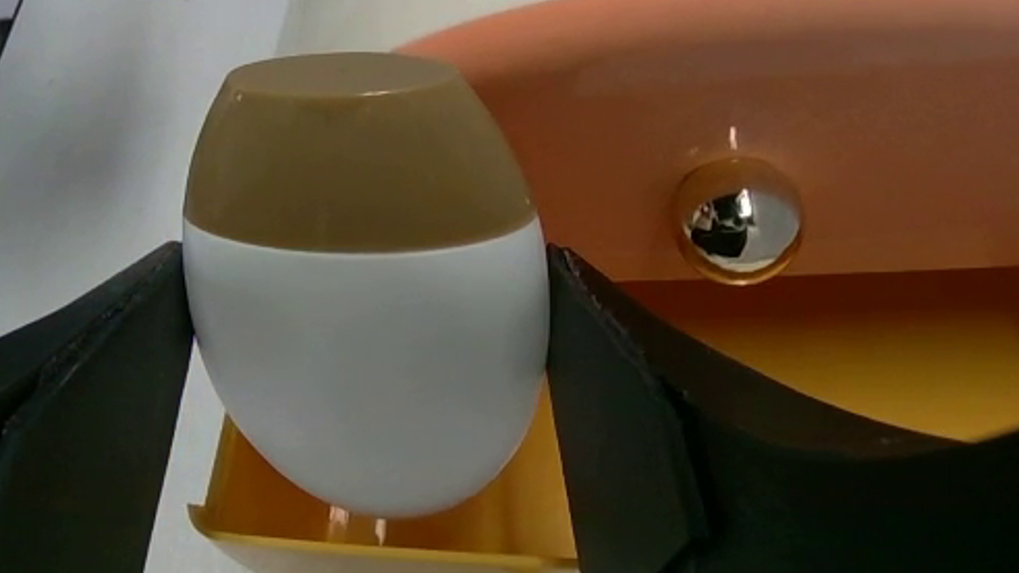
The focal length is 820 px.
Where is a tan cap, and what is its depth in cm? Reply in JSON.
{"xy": [360, 169], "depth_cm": 11.3}
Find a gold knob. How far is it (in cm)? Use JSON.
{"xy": [735, 223], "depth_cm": 14.2}
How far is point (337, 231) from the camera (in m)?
0.113
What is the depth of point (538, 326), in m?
0.129
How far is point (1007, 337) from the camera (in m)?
0.232
